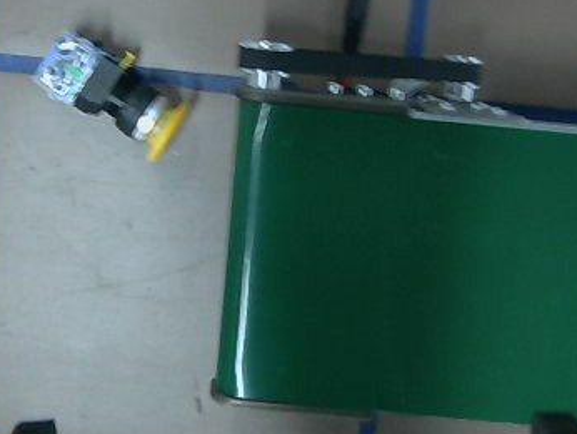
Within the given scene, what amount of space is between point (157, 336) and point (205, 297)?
0.123 ft

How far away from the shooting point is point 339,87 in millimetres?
366

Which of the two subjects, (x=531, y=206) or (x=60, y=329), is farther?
(x=60, y=329)

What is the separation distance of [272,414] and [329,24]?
234 mm

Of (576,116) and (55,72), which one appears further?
(576,116)

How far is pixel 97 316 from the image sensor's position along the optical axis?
0.455 meters

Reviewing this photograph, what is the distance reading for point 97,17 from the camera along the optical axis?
410 mm

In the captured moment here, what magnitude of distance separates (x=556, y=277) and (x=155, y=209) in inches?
8.40

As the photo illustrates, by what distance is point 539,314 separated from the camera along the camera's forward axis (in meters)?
0.390

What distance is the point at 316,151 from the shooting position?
362mm

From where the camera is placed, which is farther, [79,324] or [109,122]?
[79,324]

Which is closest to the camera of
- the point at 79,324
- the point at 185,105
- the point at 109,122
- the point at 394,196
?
the point at 394,196

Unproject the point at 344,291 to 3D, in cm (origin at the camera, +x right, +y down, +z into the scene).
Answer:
(2.7, 3.5, 38.0)

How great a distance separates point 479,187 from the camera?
0.373 meters

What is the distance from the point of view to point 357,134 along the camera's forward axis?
0.362m

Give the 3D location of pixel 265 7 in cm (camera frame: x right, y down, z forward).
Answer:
(-1.2, -11.4, 41.3)

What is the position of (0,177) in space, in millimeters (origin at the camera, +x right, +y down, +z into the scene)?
(-164, -22, 430)

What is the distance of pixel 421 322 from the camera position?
38.7cm

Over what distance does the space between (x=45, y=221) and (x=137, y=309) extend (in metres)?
0.074

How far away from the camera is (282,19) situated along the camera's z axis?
41.5cm

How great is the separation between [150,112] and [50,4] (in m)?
0.087

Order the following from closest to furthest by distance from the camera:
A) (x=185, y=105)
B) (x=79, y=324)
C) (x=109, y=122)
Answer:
(x=185, y=105), (x=109, y=122), (x=79, y=324)

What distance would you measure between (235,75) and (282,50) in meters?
0.073
